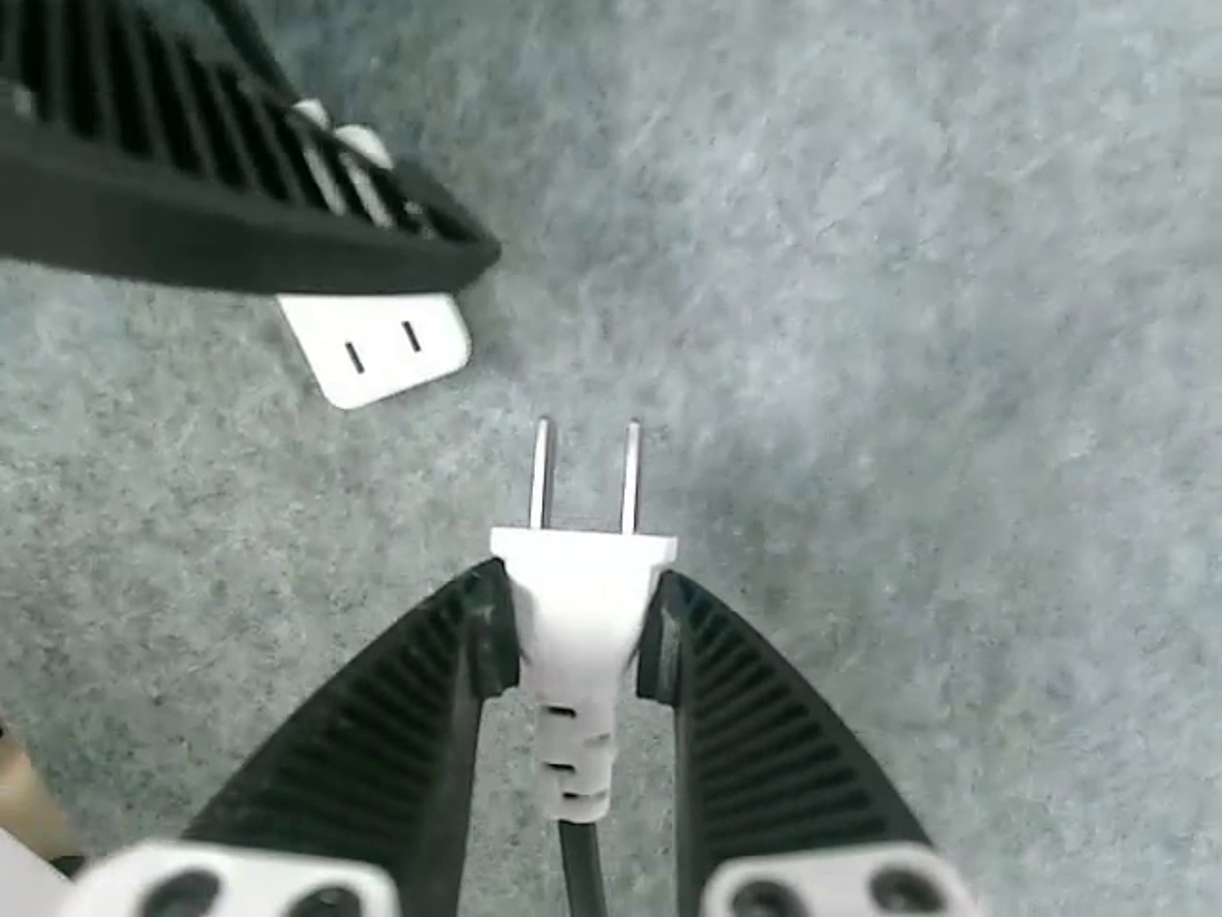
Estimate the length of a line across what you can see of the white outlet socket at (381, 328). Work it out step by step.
Real span ~ 3.1 cm
Endpoints: (306, 356), (455, 302)
Span in the image = sqrt((455 - 306)**2 + (356 - 302)**2) = 158 px
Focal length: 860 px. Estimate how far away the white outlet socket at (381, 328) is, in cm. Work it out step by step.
Depth = focal length * real span / span in the image = 860 * 3.1 / 158 = 16.9 cm
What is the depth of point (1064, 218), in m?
0.21
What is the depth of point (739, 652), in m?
0.11
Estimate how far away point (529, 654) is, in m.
0.12
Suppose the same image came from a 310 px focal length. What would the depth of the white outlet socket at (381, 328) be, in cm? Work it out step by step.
Depth = focal length * real span / span in the image = 310 * 3.1 / 158 = 6.1 cm
